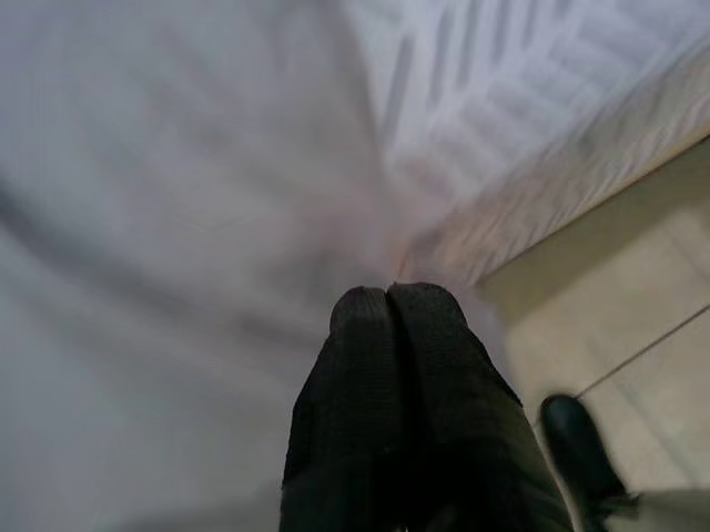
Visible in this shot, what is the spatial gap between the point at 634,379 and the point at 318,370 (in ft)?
2.378

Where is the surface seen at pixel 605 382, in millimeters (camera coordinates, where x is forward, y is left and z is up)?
(653, -361, -172)

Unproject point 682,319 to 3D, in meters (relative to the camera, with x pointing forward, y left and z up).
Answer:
(0.669, -0.487, -0.082)

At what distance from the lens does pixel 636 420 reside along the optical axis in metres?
0.634

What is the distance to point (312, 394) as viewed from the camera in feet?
0.216

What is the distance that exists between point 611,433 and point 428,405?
70.4 cm

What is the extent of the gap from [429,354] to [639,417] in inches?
28.35

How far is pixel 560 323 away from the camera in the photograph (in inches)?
26.67

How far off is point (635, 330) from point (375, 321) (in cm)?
72.7

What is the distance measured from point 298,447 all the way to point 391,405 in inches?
0.54

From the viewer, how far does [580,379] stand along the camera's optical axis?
2.151 ft

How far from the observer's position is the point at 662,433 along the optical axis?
62.9 centimetres

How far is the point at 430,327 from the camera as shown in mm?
71

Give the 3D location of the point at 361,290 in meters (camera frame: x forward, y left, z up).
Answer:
(0.093, -0.001, -0.005)

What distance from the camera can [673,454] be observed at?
62.2cm

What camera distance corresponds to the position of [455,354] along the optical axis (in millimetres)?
66

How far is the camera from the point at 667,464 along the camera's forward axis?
0.618 meters
